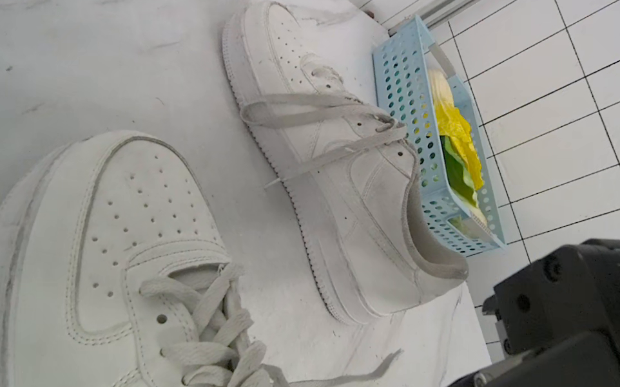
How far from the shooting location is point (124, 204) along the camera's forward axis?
0.201 metres

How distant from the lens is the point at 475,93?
2.312 feet

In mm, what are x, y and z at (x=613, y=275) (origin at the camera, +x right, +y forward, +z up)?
(88, 119, -22)

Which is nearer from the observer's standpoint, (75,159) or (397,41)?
(75,159)

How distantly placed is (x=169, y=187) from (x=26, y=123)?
0.270 ft

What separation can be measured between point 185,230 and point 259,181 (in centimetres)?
15.6

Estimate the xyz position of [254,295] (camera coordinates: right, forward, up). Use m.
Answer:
(-0.038, 0.318, -0.070)

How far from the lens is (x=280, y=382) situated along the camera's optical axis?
0.185m

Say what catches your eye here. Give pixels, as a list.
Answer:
- blue basket (409, 110)

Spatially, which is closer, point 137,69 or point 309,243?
point 137,69

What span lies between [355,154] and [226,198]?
0.329 ft

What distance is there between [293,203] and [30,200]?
0.640ft

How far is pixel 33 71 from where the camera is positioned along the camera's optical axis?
9.61 inches

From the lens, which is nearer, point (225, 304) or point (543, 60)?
point (225, 304)

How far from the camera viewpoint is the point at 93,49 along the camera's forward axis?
27.6cm

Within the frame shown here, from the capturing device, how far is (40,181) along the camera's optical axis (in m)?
0.202

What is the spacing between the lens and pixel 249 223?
0.336 meters

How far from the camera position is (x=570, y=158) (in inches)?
24.35
